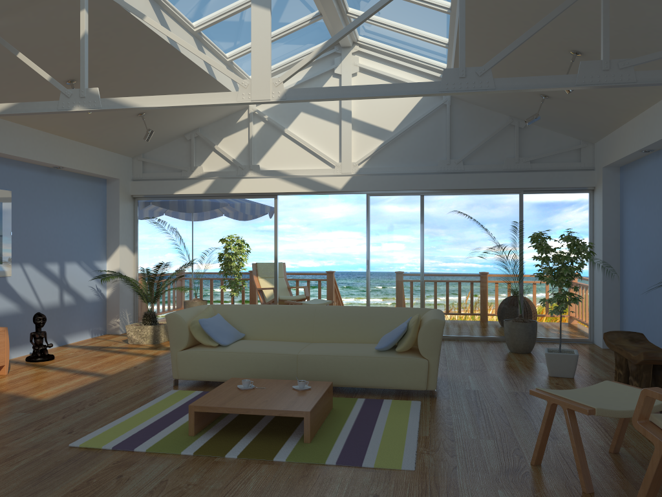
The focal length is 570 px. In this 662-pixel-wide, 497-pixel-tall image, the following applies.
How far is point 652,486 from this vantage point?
250 centimetres

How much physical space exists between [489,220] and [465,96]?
163 cm

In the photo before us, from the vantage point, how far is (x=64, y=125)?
21.6 ft

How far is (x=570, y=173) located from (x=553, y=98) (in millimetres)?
1467

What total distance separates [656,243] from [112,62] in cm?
573

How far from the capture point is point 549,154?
7.41 m

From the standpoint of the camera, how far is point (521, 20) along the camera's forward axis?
464 centimetres

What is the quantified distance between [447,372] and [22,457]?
3726mm

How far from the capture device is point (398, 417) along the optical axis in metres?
4.09

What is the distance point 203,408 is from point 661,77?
353 cm

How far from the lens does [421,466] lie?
10.5ft

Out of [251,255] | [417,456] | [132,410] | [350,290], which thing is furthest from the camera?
[350,290]

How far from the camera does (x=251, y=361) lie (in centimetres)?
487

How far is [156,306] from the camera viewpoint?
8.47 meters

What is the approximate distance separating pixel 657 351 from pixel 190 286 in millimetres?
6064

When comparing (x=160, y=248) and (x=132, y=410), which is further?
(x=160, y=248)

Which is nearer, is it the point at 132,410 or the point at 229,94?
the point at 229,94

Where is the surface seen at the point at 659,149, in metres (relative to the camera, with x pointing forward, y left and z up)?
(5.72, -3.27, 0.98)

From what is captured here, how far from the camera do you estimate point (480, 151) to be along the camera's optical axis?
25.0 feet

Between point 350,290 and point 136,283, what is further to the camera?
point 350,290

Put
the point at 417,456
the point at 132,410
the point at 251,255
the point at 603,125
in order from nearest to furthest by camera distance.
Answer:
the point at 417,456 → the point at 132,410 → the point at 603,125 → the point at 251,255

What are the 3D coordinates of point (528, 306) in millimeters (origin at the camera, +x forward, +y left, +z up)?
(7537, -2596, -761)

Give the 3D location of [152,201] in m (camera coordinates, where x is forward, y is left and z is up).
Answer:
(8.48, 2.63, 0.69)
